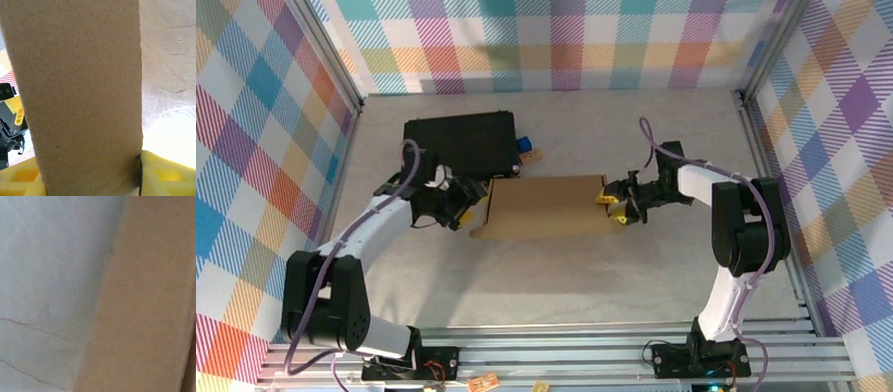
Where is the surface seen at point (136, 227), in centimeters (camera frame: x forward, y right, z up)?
(14.3, 1.6, 2.7)

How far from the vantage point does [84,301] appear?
0.593 ft

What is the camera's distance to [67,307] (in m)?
0.176

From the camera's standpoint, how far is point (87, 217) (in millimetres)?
168

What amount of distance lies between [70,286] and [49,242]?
2.4 cm

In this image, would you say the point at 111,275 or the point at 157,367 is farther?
the point at 111,275

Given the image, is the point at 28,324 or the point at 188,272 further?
the point at 28,324

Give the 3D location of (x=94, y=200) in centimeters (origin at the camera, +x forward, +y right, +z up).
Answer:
(16.8, -0.1, 4.3)

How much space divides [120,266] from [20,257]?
45mm

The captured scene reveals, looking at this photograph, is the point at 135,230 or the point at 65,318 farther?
the point at 65,318

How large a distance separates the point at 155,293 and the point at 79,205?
0.064 m

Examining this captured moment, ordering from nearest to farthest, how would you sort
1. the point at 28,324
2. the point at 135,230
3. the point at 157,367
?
the point at 157,367 → the point at 135,230 → the point at 28,324

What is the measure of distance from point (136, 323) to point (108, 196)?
0.072m

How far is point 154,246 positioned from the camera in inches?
5.17

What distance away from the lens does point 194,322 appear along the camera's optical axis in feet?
0.370

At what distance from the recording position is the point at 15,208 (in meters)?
0.151

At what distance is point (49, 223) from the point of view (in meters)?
0.160

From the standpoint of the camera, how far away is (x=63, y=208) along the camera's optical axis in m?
0.161

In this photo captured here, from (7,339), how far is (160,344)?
3.11 inches

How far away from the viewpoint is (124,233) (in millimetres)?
148

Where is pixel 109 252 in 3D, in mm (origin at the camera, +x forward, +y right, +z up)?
(181, 6, 21)

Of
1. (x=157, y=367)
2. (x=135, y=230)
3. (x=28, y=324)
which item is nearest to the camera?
(x=157, y=367)
